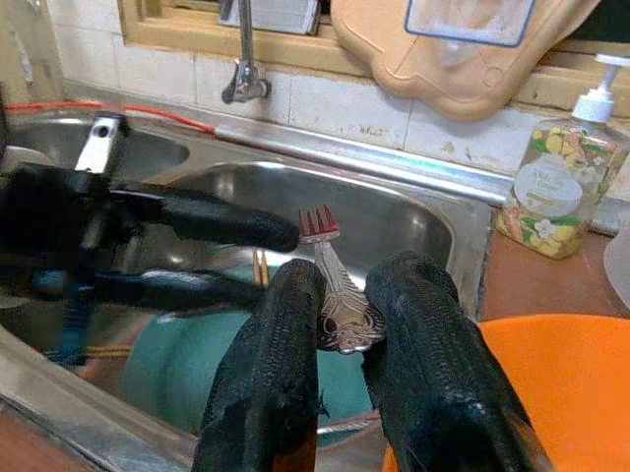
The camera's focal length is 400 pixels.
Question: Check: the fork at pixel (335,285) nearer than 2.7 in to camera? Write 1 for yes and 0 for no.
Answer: 0

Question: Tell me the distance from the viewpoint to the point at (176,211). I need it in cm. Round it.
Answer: 17 cm

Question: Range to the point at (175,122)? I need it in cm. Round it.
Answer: 68 cm

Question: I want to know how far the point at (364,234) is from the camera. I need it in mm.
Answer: 516 mm

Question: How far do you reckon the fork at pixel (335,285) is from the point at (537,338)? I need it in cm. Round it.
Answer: 15 cm

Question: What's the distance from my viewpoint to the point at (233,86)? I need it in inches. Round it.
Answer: 22 in

